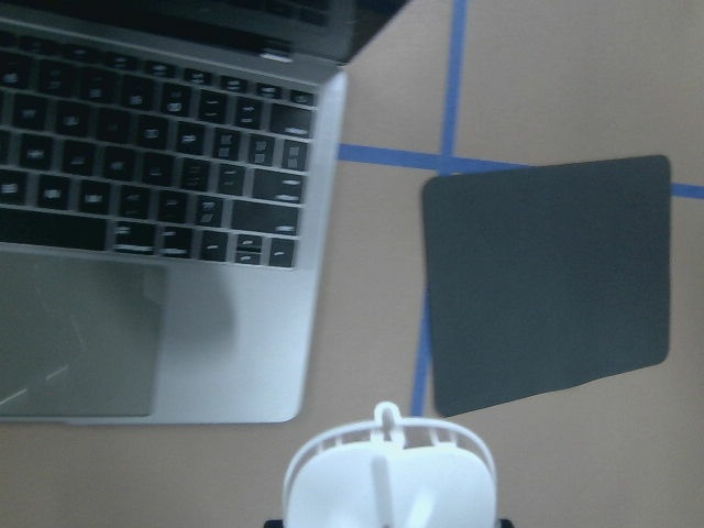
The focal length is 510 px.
What's the camera depth reading for the surface at column 656, row 142 in inches?
Roughly 15.0 in
Work out how far the surface at column 66, row 185 is from the camera's viewpoint. Give it in inches.
Roughly 10.3 in
Is the camera closer to the surface at column 175, row 169 than to the surface at column 372, row 418? Write 1 for yes and 0 for no.
1
